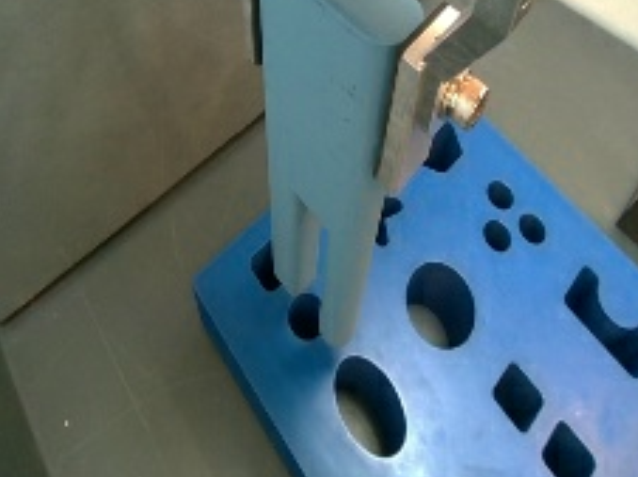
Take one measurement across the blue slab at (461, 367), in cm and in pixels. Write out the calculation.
True size ≈ 24.7 cm
Edges: (292, 467), (633, 268)
Size in the image = √((633 - 292)² + (467 - 268)²) = 395 px
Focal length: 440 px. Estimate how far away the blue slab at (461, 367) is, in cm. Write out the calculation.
Distance from the camera = focal length × true size / size in the image = 440 × 24.7 / 395 = 27.5 cm
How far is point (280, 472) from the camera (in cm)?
27.4
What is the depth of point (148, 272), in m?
0.330
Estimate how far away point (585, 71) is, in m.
0.452
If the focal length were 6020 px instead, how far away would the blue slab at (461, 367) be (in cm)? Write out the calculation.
Distance from the camera = focal length × true size / size in the image = 6020 × 24.7 / 395 = 376.4 cm
